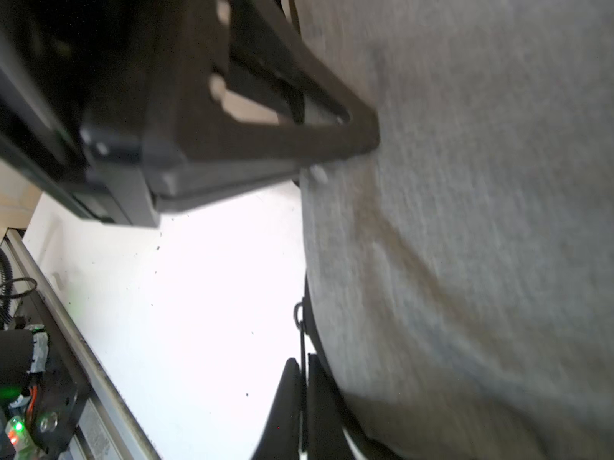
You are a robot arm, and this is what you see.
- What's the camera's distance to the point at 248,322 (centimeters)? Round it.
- 17 centimeters, roughly.
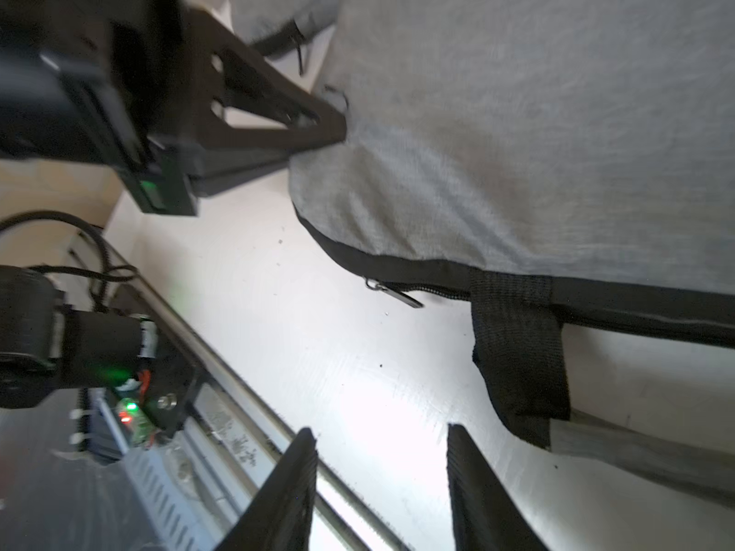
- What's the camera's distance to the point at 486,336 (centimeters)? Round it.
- 15 centimeters, roughly.
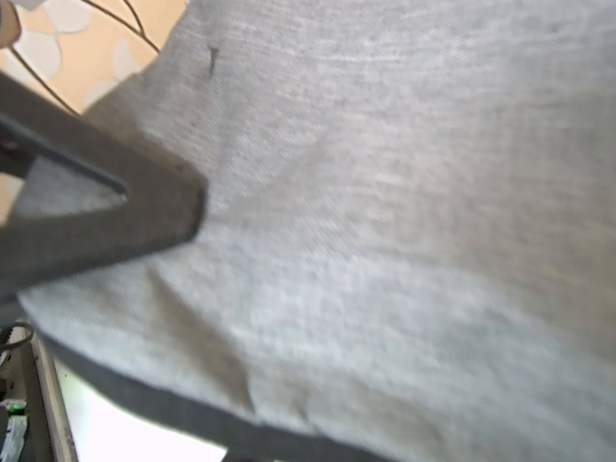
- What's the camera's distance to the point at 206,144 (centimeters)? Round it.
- 9 centimeters, roughly.
